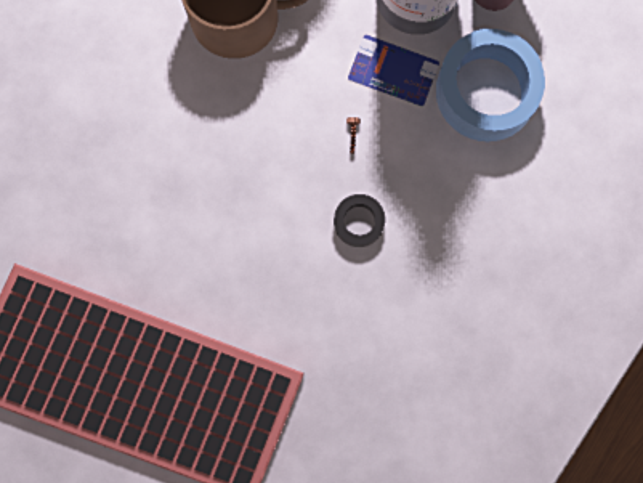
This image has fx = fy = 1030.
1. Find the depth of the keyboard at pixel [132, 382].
Approximately 1.029 m
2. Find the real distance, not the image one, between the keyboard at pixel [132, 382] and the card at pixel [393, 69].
Approximately 0.412 m
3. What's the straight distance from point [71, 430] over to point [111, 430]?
Approximately 0.038 m
